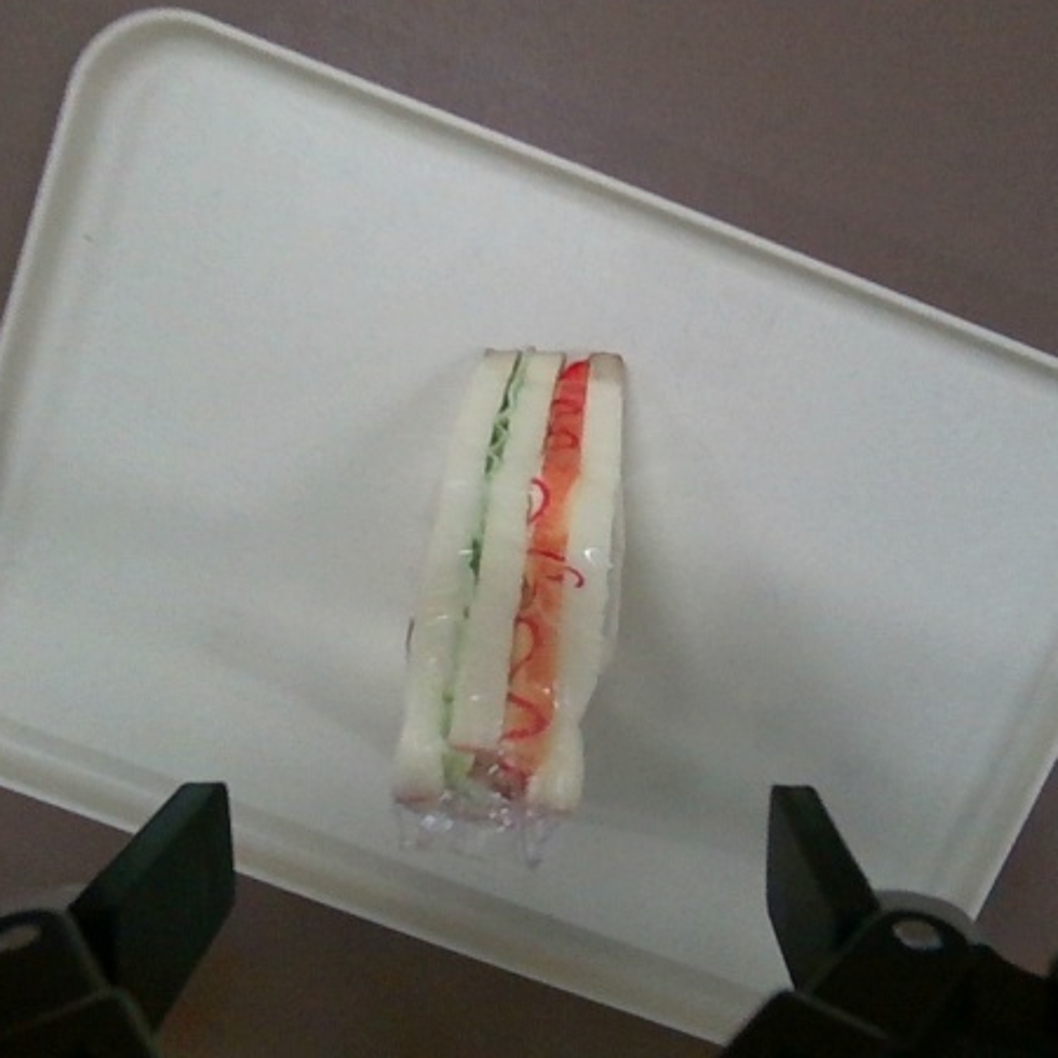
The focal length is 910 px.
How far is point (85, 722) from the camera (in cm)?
32.0
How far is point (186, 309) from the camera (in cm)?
29.8
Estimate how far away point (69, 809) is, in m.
0.323
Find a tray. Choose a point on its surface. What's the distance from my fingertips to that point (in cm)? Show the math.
Where the fingertips would meet: pixel (507, 798), depth ≈ 16.3 cm
Tray: pixel (901, 518), depth ≈ 30.4 cm
Forward = object depth - fingertip depth = 30.4 - 16.3 = 14.1 cm
Right of the fingertips ≈ 12.1 cm
Down from the fingertips ≈ -4.8 cm
Distance = √(forward² + right² + down²) = √(14.1² + 12.1² + (-4.8)²) = 19.2 cm
